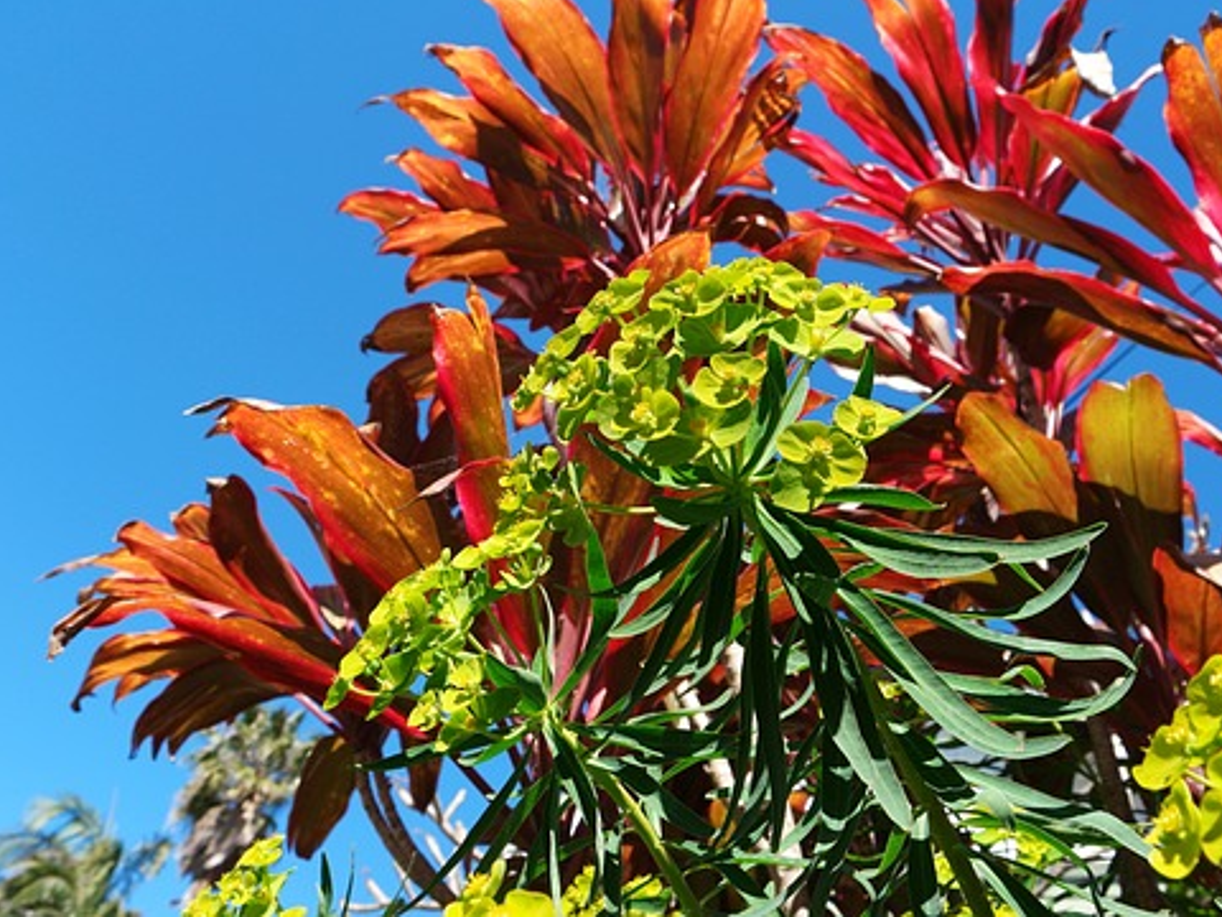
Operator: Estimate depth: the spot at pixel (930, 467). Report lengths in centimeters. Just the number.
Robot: 186.2
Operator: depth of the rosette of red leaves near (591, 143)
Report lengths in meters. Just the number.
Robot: 2.102
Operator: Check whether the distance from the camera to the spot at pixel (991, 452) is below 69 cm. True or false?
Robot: False
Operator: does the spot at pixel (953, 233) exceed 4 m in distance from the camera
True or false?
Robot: False
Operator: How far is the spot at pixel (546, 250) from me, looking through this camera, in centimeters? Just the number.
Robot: 202.9
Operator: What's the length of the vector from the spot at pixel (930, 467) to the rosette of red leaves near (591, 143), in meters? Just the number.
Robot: 0.581
